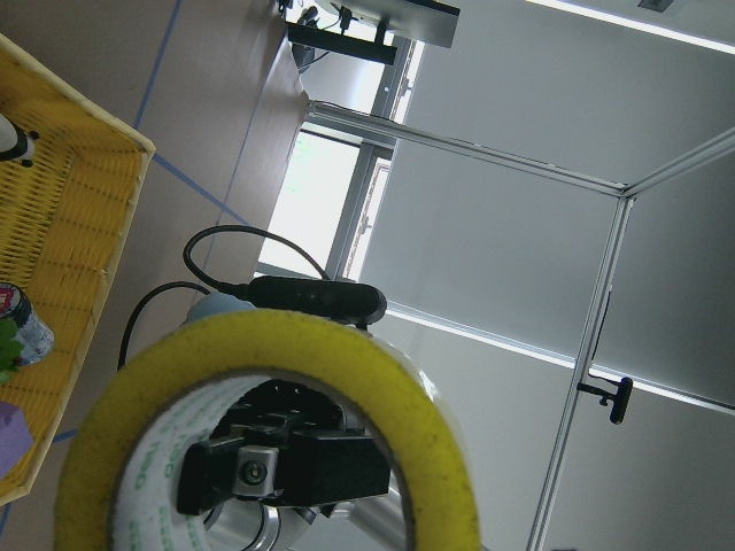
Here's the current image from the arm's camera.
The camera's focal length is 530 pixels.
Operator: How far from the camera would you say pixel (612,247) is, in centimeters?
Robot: Close to 147.6 cm.
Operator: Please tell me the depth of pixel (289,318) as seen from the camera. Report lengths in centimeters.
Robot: Maybe 14.0 cm.
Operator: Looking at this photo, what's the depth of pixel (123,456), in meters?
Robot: The depth is 0.140 m.
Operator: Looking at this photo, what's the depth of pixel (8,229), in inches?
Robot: About 19.5 in from the camera.
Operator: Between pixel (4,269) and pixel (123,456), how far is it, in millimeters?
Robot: They're about 467 mm apart.
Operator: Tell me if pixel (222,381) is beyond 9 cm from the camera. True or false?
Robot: True.
